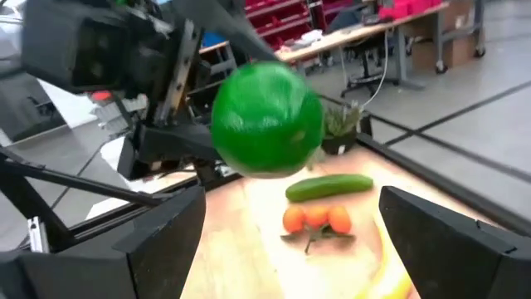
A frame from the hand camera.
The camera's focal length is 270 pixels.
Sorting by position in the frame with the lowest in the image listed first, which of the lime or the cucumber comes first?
the cucumber
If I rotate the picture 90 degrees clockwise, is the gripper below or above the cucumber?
above
